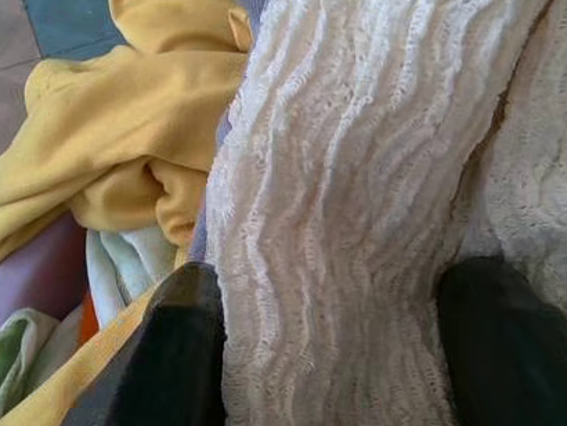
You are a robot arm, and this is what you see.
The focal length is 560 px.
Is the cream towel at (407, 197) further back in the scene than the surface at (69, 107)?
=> No
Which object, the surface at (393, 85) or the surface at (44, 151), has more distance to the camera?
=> The surface at (44, 151)
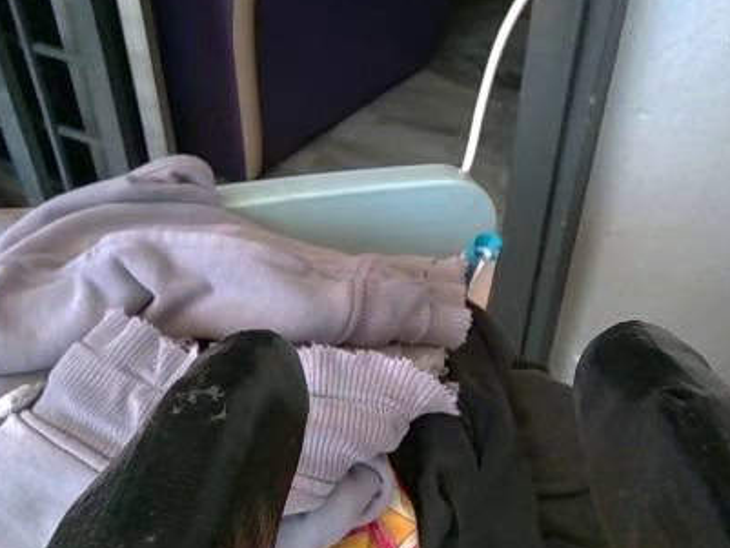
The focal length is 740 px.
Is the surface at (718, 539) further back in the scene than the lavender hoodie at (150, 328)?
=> No
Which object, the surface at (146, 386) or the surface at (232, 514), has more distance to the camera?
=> The surface at (146, 386)
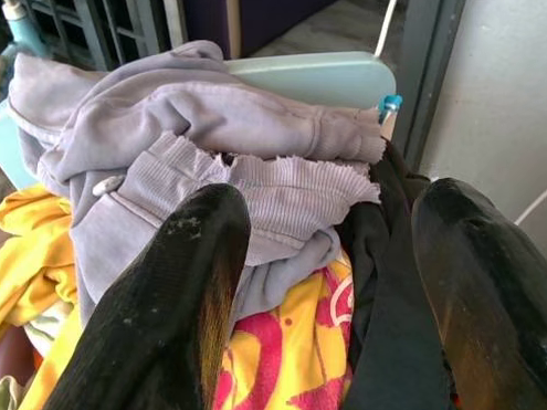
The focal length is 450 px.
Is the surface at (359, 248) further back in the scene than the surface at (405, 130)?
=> No
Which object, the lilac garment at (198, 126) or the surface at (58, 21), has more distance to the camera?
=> The surface at (58, 21)
